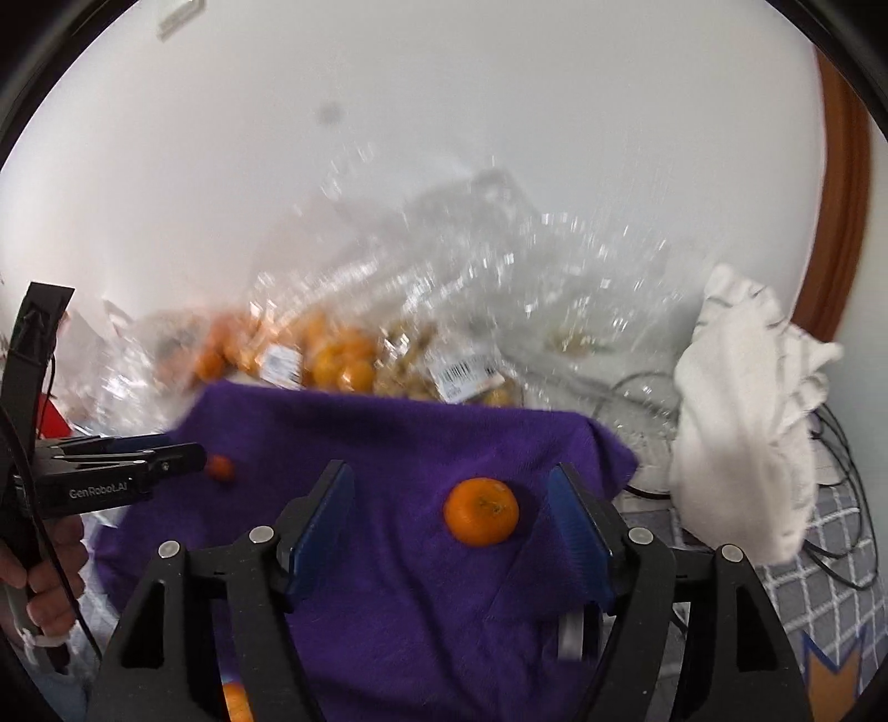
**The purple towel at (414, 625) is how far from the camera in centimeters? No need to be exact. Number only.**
15

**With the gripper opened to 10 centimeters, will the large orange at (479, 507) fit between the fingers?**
yes

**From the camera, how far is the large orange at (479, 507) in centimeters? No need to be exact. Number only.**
18

